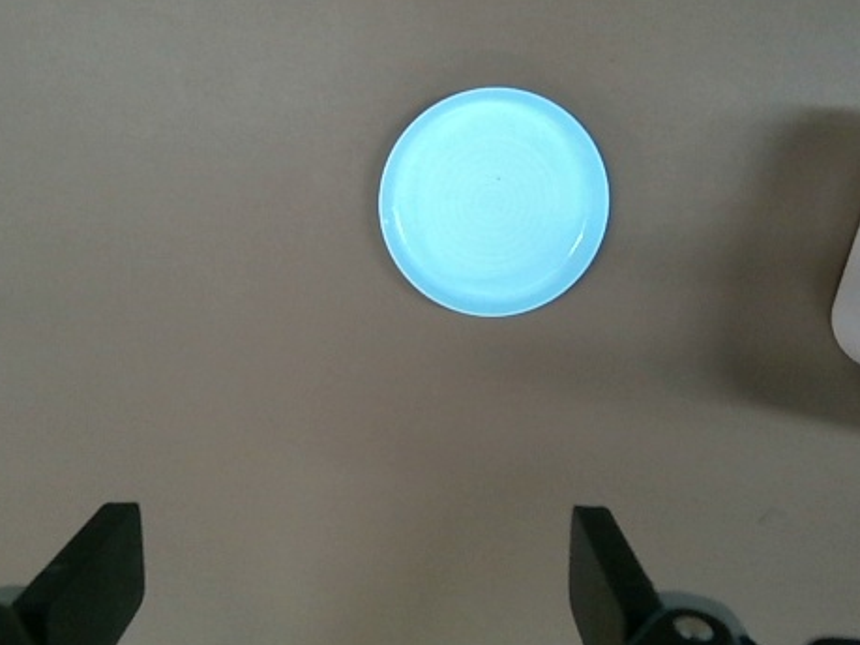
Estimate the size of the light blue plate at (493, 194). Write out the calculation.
Physical span ≈ 18.7 cm
Edges: (412, 283), (575, 120)
Span in the image = √((575 - 412)² + (283 - 120)²) = 231 px
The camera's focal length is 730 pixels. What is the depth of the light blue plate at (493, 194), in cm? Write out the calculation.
Depth = focal length × physical span / span in the image = 730 × 18.7 / 231 = 59.1 cm
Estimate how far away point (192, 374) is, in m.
0.645
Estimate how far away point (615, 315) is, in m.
0.620
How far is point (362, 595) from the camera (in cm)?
67.6
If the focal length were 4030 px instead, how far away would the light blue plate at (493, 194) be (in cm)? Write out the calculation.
Depth = focal length × physical span / span in the image = 4030 × 18.7 / 231 = 326.2 cm
